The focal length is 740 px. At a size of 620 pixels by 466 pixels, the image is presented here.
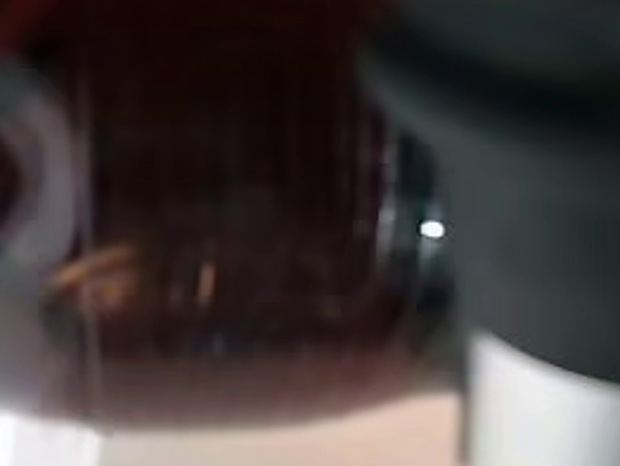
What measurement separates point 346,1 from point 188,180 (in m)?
0.031

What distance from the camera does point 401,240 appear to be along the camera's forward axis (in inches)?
3.92

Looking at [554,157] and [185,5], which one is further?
[185,5]

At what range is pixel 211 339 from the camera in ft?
0.330

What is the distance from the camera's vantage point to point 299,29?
0.099m

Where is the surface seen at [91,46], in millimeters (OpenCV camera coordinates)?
(-29, -24, 96)

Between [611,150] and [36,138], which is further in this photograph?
[36,138]

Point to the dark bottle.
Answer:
(145, 235)

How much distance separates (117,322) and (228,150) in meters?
0.028

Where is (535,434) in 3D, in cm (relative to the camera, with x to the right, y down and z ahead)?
(2.3, 2.1, 8.0)

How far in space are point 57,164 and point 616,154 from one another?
6.6cm

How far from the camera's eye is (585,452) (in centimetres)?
7.8

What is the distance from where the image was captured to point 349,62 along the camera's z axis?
0.326ft

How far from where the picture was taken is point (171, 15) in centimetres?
9.8

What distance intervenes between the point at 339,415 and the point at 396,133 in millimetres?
44

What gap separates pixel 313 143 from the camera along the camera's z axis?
3.86 inches

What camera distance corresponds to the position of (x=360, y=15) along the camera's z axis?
0.333ft
